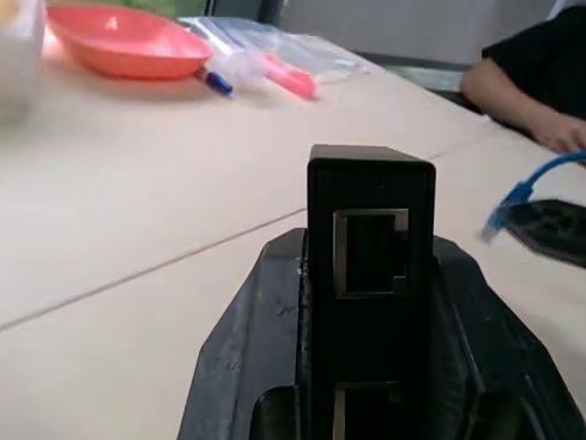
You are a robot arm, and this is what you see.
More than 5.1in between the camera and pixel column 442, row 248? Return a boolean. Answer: False
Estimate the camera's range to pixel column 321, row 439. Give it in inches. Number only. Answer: 3
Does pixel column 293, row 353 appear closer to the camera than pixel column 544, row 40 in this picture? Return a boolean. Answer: True
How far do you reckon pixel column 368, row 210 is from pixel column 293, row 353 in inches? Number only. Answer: 1
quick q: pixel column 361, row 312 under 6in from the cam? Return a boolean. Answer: True
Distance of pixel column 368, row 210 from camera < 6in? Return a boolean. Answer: True
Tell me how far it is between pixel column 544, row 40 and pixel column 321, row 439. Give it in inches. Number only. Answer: 43
